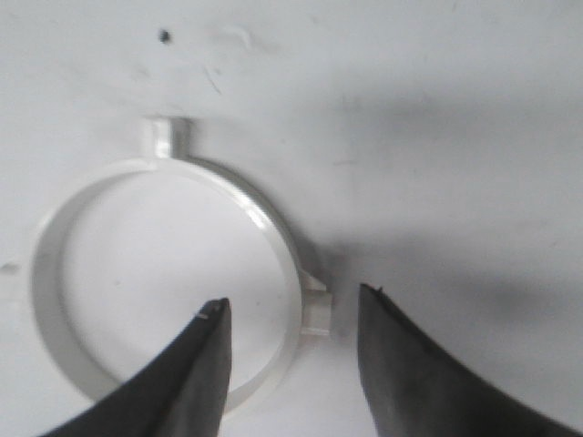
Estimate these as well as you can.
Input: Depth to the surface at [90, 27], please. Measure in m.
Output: 0.192 m
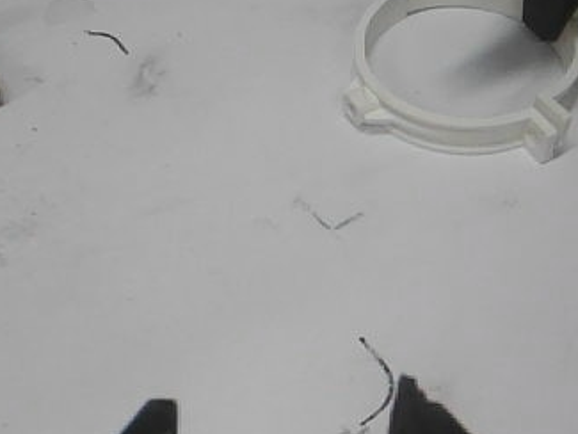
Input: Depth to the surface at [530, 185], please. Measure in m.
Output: 0.421 m
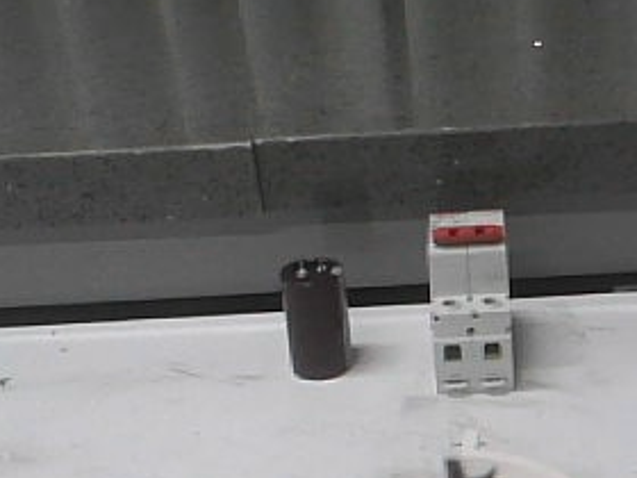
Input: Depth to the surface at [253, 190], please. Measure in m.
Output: 0.571 m
